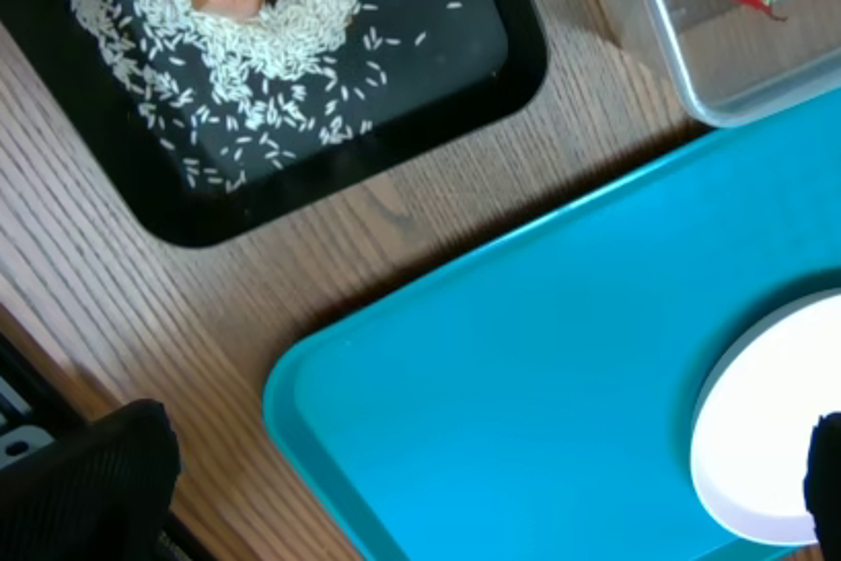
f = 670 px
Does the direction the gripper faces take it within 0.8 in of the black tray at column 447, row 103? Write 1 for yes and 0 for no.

0

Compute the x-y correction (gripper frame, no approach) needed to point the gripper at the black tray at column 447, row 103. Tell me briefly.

Shift 1 in left and 1 in down.

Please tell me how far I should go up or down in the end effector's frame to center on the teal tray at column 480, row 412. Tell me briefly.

You'd move 8 in down.

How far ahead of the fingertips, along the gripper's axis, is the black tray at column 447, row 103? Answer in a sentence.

Moving straight along its axis, the tool tip reaches the level of the black tray at column 447, row 103 after 9 in.

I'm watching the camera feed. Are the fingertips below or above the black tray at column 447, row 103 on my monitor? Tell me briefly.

In the picture, the fingertips are below the black tray at column 447, row 103.

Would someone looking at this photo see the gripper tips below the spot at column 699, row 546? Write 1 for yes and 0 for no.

0.

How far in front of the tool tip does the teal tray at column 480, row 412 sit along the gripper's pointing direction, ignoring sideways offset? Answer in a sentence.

The gripper's remaining advance to be level with the teal tray at column 480, row 412 is 9 in.

